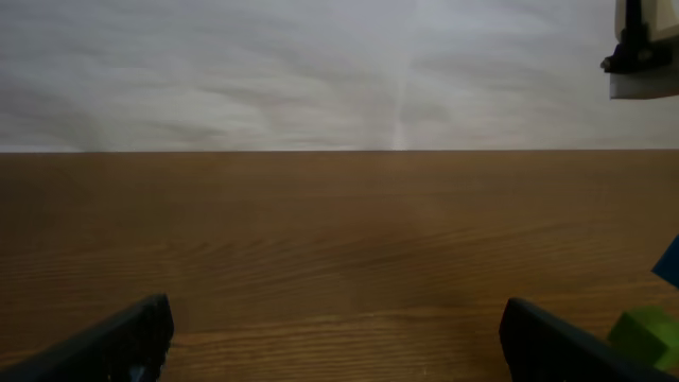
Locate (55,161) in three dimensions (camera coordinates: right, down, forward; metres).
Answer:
(-0.436, -0.047, 0.538)

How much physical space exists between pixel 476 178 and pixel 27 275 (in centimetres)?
61.7

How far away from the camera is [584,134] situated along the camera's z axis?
2.435ft

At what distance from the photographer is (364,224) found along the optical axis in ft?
1.469

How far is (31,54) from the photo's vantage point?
1.620ft

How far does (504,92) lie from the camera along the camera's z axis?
660 millimetres

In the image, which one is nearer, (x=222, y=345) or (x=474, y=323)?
(x=222, y=345)

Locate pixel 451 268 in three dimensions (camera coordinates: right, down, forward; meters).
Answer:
(0.134, 0.086, 0.384)

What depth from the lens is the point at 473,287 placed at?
36.2 centimetres

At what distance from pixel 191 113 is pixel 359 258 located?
1.275 ft

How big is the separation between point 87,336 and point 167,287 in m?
0.290

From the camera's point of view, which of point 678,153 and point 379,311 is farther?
point 678,153

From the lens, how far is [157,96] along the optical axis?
555mm

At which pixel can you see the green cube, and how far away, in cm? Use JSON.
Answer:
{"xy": [647, 334], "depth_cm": 21.4}

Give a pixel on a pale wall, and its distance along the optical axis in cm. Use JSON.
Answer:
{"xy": [317, 64], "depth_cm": 57.5}

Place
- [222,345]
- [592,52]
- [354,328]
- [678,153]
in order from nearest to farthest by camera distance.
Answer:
[222,345]
[354,328]
[592,52]
[678,153]

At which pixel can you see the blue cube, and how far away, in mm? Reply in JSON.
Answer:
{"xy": [669, 261], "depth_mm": 176}

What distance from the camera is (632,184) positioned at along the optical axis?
626 millimetres

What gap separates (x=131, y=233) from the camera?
1.298 feet

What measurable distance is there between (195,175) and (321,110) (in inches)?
9.57
